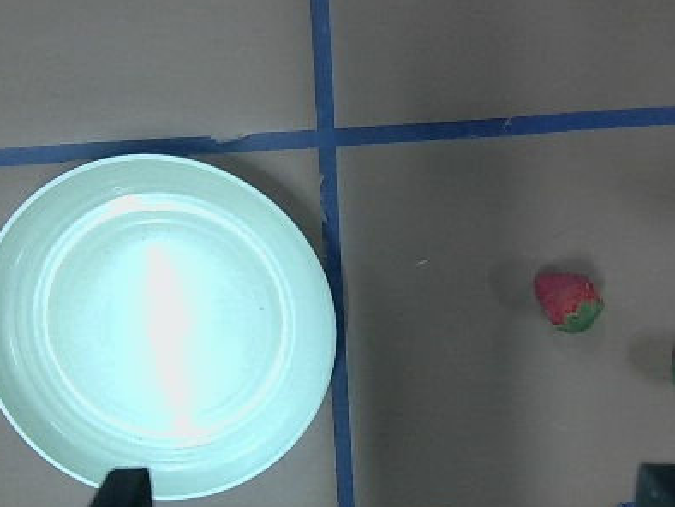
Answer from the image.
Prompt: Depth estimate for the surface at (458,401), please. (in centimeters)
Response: 47.5 cm from the camera.

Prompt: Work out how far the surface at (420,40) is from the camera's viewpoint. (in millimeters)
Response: 437 mm, roughly.

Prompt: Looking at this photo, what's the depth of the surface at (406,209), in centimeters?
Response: 45.4 cm or so.

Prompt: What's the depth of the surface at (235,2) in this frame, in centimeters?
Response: Close to 43.3 cm.

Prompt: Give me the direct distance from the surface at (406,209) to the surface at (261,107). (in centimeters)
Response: Just about 9.9 cm.

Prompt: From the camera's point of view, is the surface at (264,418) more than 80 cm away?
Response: No.

